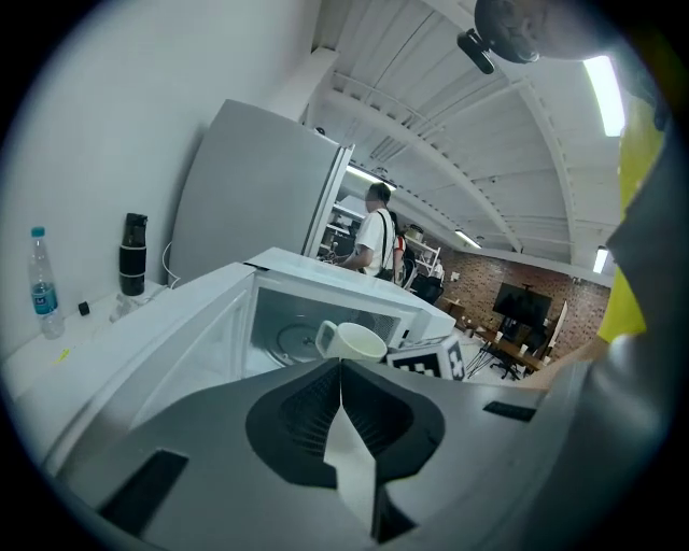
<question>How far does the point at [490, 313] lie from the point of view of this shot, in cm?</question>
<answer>Approximately 347.8 cm.</answer>
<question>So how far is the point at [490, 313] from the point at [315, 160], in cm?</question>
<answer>Just about 515.2 cm.</answer>
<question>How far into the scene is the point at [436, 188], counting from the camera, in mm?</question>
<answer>Roughly 2840 mm.</answer>
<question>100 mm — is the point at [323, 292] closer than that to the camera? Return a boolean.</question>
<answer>False</answer>
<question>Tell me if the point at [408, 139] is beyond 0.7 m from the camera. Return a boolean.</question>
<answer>True</answer>
